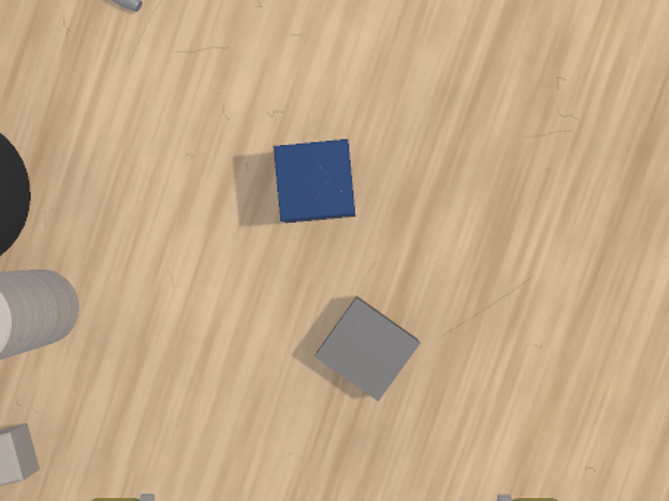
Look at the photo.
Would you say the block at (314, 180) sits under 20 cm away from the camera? nope
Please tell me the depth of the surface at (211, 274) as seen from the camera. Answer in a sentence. The surface at (211, 274) sits about 42.1 cm away.
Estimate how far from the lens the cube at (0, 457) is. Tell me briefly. Close to 40.0 cm.
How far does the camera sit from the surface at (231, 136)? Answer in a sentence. I'd estimate 42.0 cm.
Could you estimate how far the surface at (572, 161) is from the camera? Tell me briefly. 41.6 cm, roughly.
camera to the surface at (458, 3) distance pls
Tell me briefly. 41.7 cm or so.
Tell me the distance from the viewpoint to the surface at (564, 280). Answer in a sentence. That's 41.6 cm.
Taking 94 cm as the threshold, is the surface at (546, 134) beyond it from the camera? nope
